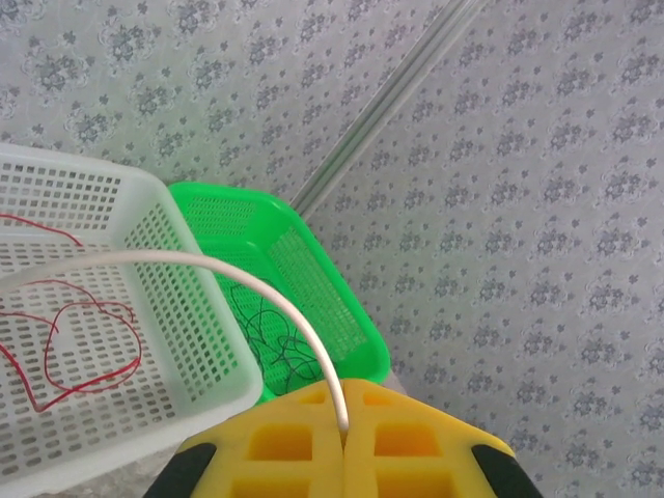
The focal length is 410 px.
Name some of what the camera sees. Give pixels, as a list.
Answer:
- white cable (272,294)

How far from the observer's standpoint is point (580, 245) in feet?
2.12

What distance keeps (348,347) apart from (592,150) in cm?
49.5

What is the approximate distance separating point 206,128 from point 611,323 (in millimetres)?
706

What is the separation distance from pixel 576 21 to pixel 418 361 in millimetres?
651

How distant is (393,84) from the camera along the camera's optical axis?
2.648ft

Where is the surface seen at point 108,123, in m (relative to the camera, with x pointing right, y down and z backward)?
(-0.313, -0.172, -0.553)

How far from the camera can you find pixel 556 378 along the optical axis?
2.193 feet

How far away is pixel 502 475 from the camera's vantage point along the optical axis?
5.5 centimetres

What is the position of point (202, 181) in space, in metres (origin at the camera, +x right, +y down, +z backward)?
(-0.245, -0.125, -0.742)

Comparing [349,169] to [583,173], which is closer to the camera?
[583,173]

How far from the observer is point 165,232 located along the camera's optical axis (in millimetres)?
514

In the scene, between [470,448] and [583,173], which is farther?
[583,173]

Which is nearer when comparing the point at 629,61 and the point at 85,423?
the point at 85,423

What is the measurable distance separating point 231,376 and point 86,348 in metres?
0.16

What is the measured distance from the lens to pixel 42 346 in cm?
40.7

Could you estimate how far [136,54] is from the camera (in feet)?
1.65

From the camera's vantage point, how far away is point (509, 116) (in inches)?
27.86
